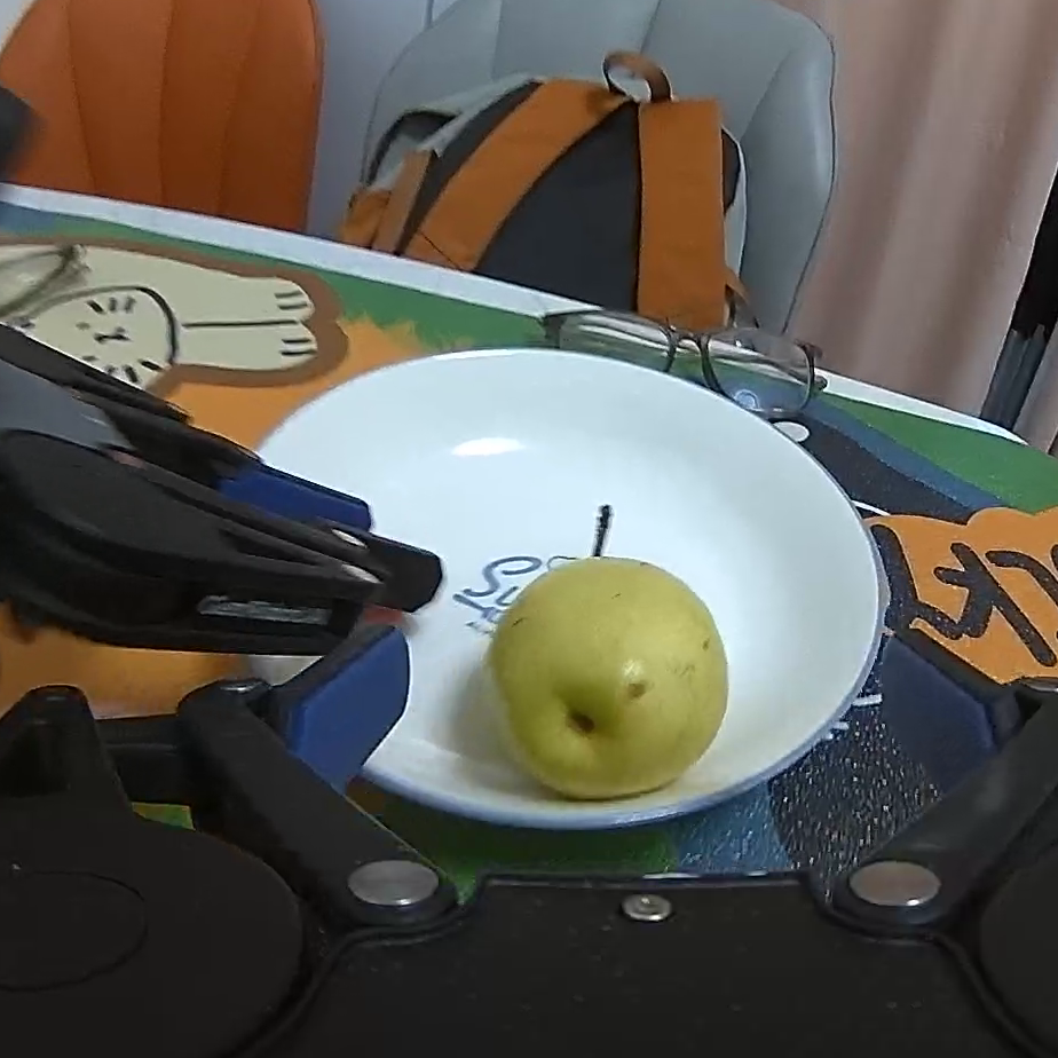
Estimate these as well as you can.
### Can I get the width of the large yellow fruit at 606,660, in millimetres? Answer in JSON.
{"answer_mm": 53}

